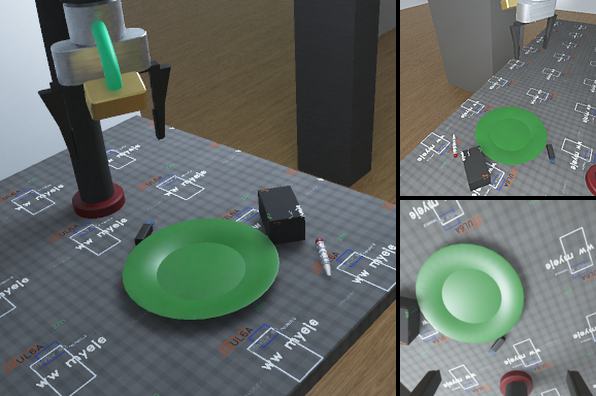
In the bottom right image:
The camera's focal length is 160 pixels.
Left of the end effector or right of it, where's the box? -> left
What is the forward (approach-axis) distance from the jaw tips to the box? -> about 7.5 inches
